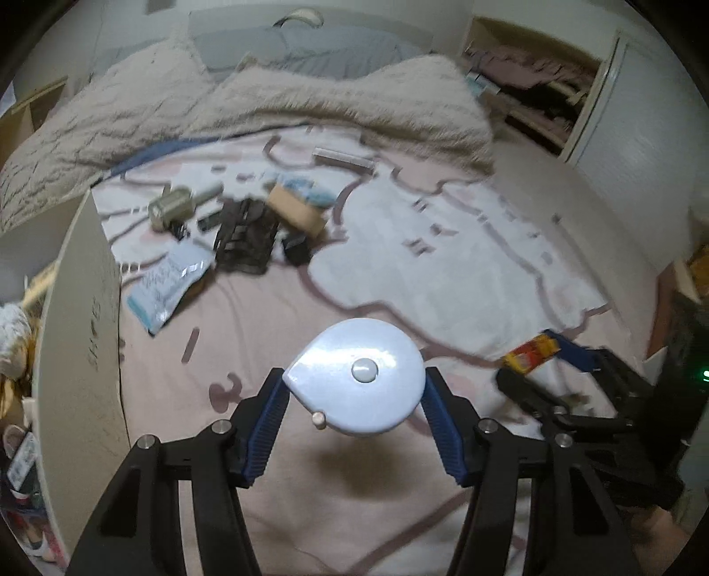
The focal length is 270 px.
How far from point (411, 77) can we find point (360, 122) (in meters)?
0.271

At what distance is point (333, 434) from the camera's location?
175 millimetres

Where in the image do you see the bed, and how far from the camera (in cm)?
(443,266), 29.5 cm

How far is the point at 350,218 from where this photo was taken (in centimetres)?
31.8

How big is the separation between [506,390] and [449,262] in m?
0.191

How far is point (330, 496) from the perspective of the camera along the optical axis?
14.8 centimetres

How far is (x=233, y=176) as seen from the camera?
336mm

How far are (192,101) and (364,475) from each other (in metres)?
0.751

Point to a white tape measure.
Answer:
(355, 381)

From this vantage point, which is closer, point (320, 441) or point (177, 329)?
point (320, 441)

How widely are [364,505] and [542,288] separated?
0.327 metres

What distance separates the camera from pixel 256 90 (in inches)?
16.43

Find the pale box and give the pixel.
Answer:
(84, 332)

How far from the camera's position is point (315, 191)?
313 mm

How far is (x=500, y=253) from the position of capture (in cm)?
32.7

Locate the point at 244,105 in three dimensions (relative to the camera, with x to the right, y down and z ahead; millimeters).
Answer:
(-210, -387, 396)

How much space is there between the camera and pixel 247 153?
14.31 inches

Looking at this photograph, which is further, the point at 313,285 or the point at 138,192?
the point at 138,192

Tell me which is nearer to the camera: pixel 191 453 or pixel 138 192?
pixel 191 453

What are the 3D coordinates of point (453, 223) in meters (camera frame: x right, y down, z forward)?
(0.141, -0.112, 0.349)
